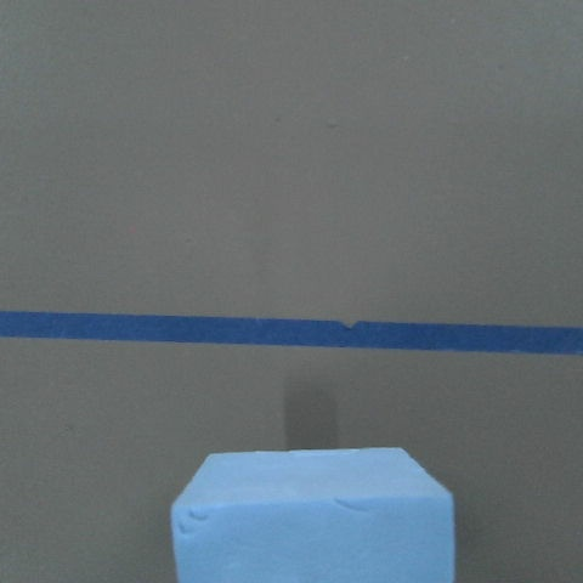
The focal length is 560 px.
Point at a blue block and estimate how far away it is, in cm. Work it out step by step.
Position in the image: (309, 515)
Edges: (171, 515), (452, 515)
Size in the image = 452 - 171 = 281 px
Actual size ≈ 6.7 cm
Depth = focal length × actual size / size in the image = 560 × 6.7 / 281 = 13.4 cm
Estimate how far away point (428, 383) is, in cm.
21.1
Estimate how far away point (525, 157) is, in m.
0.22
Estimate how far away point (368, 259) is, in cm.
21.6
